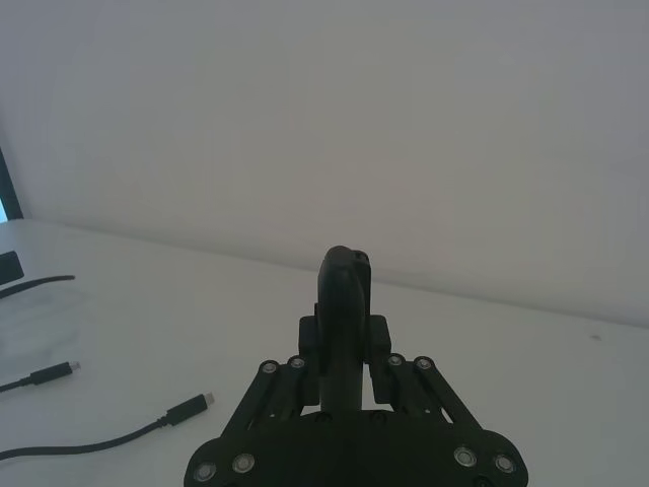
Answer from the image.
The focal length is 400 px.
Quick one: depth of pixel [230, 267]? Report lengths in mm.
459
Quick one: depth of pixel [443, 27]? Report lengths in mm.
351
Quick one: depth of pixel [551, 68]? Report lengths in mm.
337
